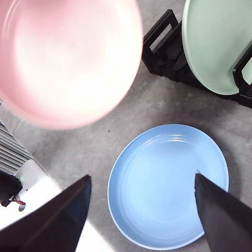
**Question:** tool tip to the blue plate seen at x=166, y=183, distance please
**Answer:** 270 mm

